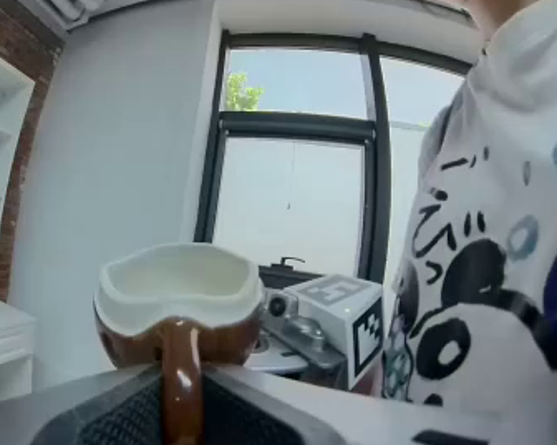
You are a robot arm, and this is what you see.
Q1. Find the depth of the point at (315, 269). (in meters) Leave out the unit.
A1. 1.39

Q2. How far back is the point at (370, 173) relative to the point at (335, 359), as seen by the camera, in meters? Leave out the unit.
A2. 1.27

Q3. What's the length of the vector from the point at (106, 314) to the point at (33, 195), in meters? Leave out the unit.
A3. 1.70

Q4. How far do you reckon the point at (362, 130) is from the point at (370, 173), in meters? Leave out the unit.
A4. 0.25

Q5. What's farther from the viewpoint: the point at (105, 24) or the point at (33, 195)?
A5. point at (105, 24)

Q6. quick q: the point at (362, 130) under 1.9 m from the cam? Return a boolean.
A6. true

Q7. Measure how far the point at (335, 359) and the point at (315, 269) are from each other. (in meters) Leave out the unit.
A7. 1.23

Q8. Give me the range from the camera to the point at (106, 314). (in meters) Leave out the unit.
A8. 0.09

